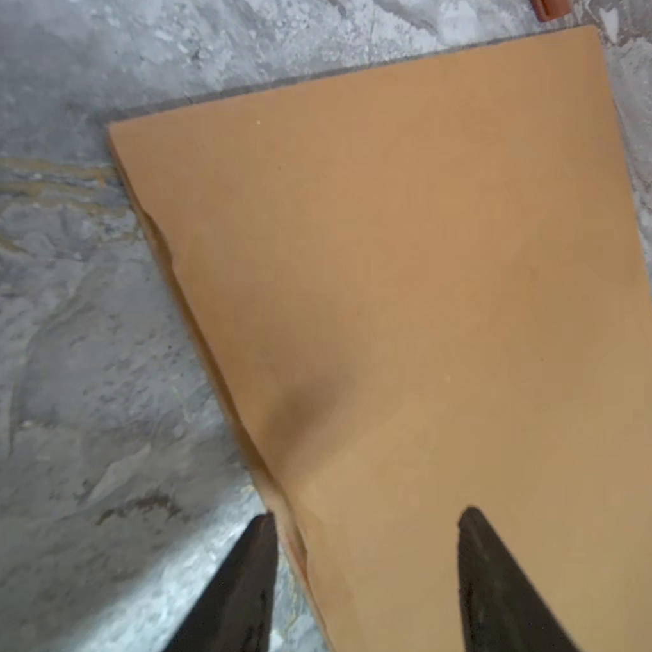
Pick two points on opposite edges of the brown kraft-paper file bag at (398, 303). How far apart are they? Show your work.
Physical size ≈ 17.3 cm
Opposite edges: (352, 73), (458, 602)
Apparent size = √((458 - 352)² + (602 - 73)²) = 540 px
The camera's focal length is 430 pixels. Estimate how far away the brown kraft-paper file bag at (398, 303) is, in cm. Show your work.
Distance = focal length × physical size / apparent size = 430 × 17.3 / 540 = 13.8 cm
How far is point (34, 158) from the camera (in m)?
0.09
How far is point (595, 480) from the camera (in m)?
0.21
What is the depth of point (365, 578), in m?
0.13
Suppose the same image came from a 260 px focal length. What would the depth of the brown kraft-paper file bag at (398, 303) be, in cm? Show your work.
Distance = focal length × physical size / apparent size = 260 × 17.3 / 540 = 8.3 cm
